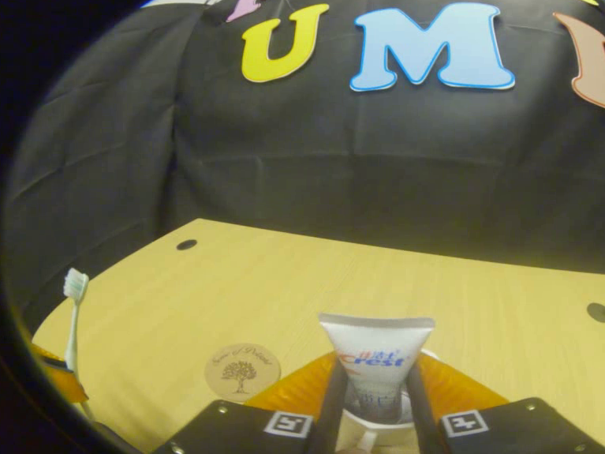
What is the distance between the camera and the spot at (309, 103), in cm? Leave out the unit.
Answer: 59.1
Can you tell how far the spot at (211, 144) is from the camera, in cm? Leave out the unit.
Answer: 82.4
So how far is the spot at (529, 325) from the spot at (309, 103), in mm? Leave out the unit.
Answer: 702
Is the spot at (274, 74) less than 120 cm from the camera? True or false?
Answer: true
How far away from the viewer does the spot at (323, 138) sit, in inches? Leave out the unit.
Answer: 23.5
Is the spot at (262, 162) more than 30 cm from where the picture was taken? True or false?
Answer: true
